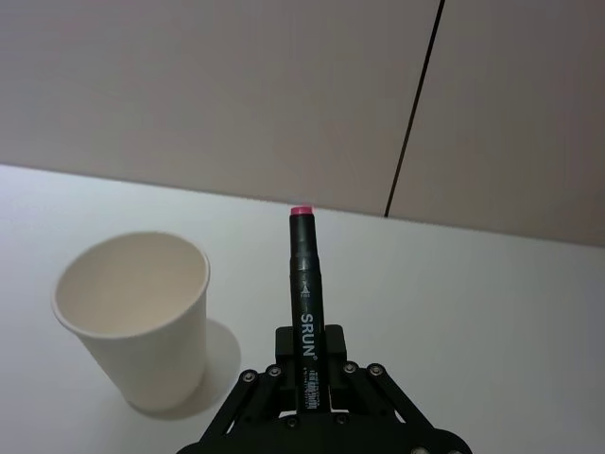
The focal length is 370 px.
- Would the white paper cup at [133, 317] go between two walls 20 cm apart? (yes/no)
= Yes
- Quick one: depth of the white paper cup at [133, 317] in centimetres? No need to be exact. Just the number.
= 28
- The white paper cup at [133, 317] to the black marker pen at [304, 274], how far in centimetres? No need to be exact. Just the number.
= 18
